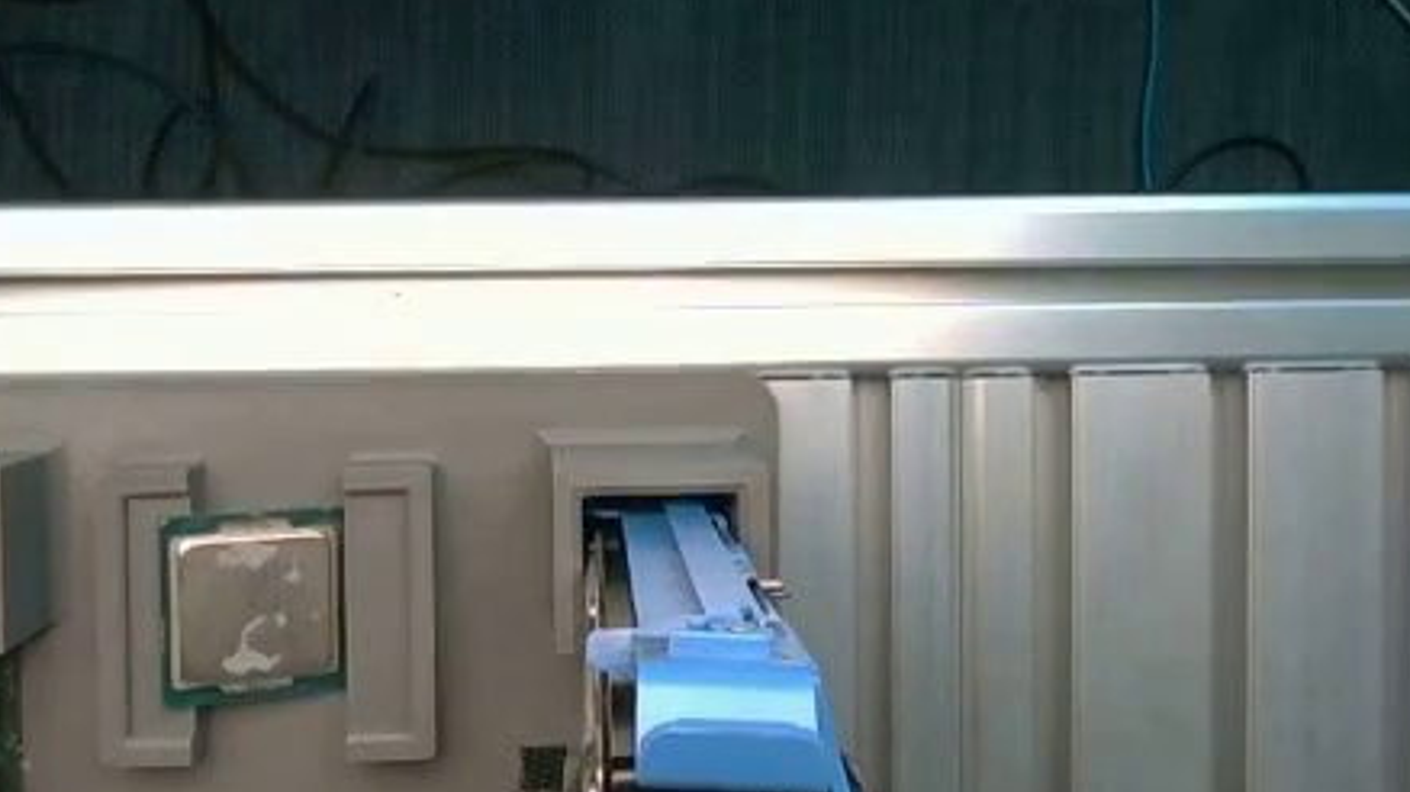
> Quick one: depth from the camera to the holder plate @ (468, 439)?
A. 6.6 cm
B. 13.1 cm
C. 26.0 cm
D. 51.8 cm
C. 26.0 cm
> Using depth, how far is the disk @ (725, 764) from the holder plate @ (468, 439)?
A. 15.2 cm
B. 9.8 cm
A. 15.2 cm
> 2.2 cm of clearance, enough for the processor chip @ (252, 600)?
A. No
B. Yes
A. No
